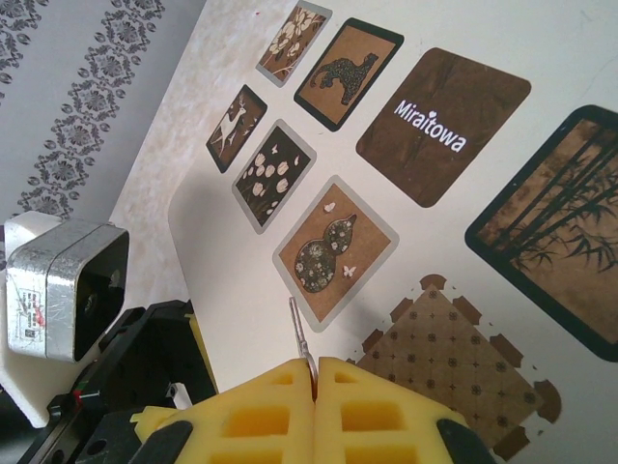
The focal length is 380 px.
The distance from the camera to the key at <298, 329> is 0.115 metres.
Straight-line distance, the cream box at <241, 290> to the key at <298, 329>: 0.035 metres.
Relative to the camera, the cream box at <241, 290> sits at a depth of 0.141 metres.
